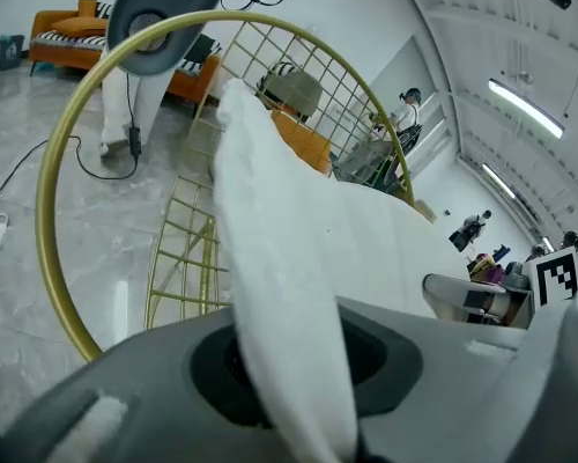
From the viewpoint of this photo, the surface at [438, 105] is 220 cm away.
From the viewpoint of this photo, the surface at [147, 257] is 53 cm away.
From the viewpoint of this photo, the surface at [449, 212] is 393 cm away.
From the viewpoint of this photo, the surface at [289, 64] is 93 cm away.
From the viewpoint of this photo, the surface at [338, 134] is 195 cm away.
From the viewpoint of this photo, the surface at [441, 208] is 412 cm away.
